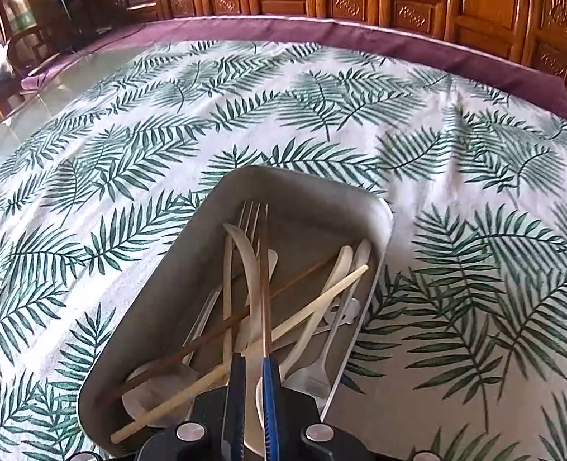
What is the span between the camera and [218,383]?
0.176 m

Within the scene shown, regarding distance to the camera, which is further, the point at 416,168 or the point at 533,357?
the point at 416,168

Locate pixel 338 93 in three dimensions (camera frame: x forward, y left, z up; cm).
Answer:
(41.8, -7.3, 17.8)

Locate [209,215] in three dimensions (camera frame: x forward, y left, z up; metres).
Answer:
(0.234, 0.051, 0.011)

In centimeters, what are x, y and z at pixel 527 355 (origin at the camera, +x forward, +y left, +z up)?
(19.3, -18.2, -8.1)

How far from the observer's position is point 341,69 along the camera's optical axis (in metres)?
0.474

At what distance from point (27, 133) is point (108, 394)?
22.07 inches

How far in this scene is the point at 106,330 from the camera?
227 mm

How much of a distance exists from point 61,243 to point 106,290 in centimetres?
9.4

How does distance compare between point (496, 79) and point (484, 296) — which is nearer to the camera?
point (484, 296)

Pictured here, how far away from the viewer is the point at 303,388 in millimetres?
194

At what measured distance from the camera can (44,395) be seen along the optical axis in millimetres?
192

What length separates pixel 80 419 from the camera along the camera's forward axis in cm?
13.5

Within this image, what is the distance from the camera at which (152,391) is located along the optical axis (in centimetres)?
17.3

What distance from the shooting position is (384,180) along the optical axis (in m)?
0.307

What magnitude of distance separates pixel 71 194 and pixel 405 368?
37.4cm

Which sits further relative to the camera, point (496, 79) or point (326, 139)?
point (496, 79)

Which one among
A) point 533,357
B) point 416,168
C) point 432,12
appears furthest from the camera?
point 432,12

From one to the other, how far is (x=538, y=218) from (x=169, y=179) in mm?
372

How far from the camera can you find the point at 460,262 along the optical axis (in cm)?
24.8

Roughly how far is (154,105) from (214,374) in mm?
405

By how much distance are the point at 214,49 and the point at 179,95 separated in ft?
0.627

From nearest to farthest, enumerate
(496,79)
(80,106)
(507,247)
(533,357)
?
(533,357), (507,247), (80,106), (496,79)
